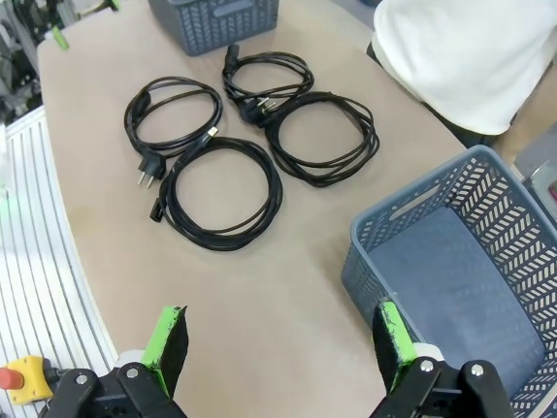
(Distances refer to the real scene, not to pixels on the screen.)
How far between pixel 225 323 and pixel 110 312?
150 millimetres

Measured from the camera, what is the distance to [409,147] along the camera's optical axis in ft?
1.710

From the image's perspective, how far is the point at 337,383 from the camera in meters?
0.362

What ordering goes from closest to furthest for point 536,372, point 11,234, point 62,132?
1. point 536,372
2. point 62,132
3. point 11,234

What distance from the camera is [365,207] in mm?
470

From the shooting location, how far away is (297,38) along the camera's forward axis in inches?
25.60

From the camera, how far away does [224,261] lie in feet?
1.416

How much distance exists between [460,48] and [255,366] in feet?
1.768

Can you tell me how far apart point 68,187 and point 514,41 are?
0.714 meters

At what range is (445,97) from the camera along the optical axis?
0.530 m

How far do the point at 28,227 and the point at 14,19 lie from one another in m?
1.580

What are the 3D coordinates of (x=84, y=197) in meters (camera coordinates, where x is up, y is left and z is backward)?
(0.018, 0.291, -0.473)

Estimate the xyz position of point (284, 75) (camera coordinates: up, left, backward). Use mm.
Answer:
(238, -12, -594)

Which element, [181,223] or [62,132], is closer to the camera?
[181,223]

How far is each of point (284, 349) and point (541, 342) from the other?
36.4cm

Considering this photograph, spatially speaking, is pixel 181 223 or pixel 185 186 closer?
pixel 181 223

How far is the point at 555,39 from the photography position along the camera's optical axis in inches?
14.43

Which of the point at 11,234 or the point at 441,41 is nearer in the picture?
the point at 441,41

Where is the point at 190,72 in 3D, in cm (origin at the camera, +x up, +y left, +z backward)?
(25.2, 16.1, -59.8)

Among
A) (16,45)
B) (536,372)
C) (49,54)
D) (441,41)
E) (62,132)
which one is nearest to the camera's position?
(536,372)

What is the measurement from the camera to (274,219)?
46.0 cm

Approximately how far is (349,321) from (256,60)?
0.474 m

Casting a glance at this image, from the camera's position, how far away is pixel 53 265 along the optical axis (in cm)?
56.3
